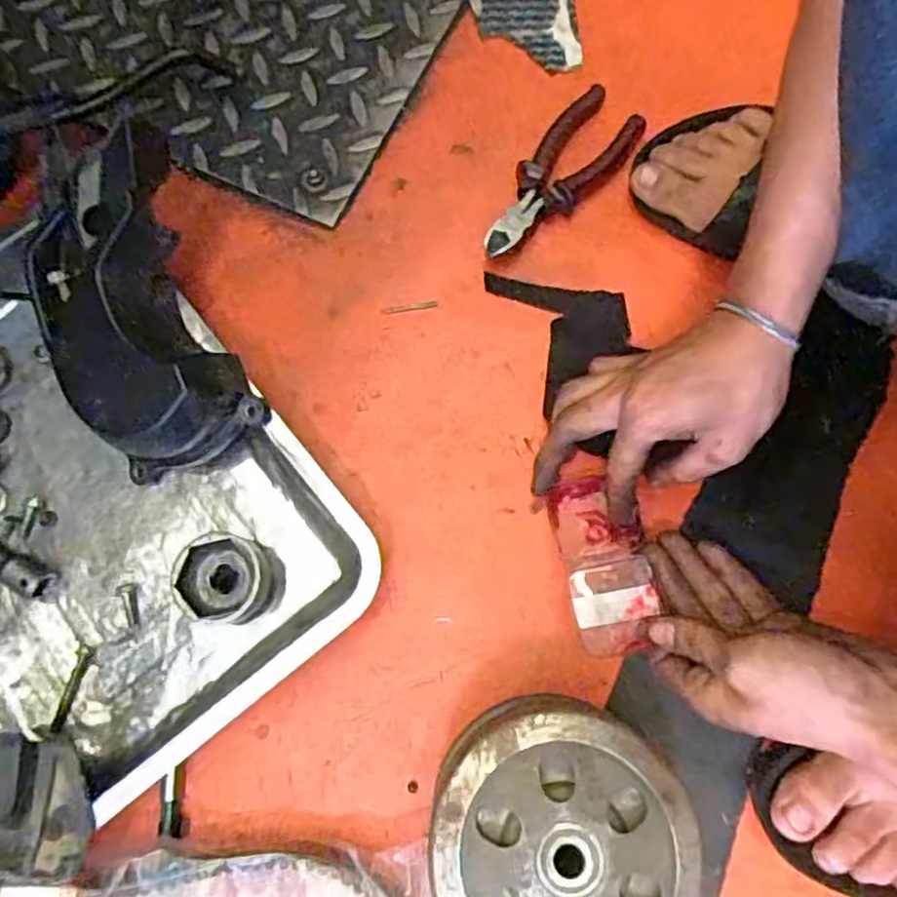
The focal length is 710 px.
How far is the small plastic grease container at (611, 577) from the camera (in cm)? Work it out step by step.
Opposite edges: (577, 478), (626, 651)
True size across the view ≈ 11.0 cm
Size in the image = √((626 − 577)² + (651 − 478)²) = 180 px
Distance from the camera = focal length × true size / size in the image = 710 × 11.0 / 180 = 43.4 cm
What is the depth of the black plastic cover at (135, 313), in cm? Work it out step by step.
Opposite edges: (92, 149), (214, 463)
True size across the view ≈ 20.3 cm
Size in the image = √((214 − 92)² + (463 − 149)²) = 337 px
Distance from the camera = focal length × true size / size in the image = 710 × 20.3 / 337 = 42.8 cm
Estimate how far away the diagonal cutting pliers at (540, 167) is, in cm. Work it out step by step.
Opposite edges: (635, 114), (490, 259)
True size across the view ≈ 14.7 cm
Size in the image = √((635 − 490)² + (259 − 114)²) = 205 px
Distance from the camera = focal length × true size / size in the image = 710 × 14.7 / 205 = 50.9 cm
